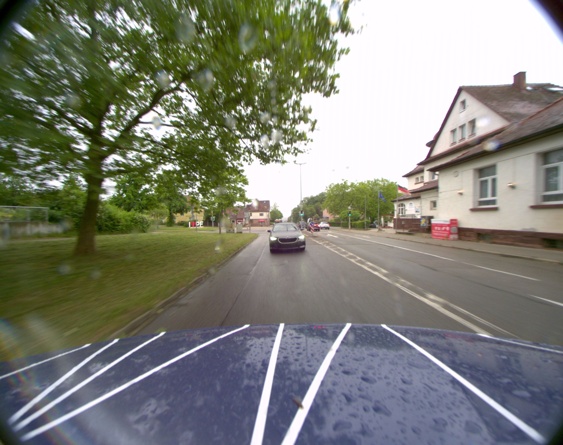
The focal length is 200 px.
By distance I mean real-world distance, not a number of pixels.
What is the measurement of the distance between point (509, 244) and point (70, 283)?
58.6ft

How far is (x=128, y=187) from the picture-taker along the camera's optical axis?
3150 centimetres

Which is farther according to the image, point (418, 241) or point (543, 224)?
point (418, 241)

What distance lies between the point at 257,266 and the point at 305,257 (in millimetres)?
2402

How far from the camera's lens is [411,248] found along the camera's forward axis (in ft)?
35.5

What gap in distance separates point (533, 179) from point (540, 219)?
1856 mm

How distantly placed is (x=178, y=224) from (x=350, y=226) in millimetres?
53397

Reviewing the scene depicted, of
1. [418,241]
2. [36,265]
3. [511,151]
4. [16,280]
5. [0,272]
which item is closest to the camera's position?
[16,280]

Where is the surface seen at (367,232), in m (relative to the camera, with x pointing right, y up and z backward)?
(10.85, -1.01, -25.25)

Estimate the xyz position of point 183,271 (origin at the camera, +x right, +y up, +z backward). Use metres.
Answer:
(-3.13, -1.48, -6.22)

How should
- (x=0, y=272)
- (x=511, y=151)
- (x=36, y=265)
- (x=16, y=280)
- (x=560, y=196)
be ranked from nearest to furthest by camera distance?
(x=16, y=280) → (x=0, y=272) → (x=36, y=265) → (x=560, y=196) → (x=511, y=151)

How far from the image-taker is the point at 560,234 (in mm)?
8359

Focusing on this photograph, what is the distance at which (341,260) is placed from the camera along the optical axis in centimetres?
773

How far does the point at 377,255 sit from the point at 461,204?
9.07m

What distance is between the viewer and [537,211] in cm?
912

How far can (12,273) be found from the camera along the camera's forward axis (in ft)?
17.8

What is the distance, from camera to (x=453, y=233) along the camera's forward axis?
13.2 metres

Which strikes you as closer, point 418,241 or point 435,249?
point 435,249

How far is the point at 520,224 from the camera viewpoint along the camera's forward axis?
32.1ft

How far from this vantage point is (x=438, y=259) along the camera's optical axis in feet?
25.8

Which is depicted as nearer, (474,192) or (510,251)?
(510,251)

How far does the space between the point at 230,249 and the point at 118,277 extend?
241 inches

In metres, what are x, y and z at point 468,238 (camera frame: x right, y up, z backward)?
(11.86, -0.91, -12.62)
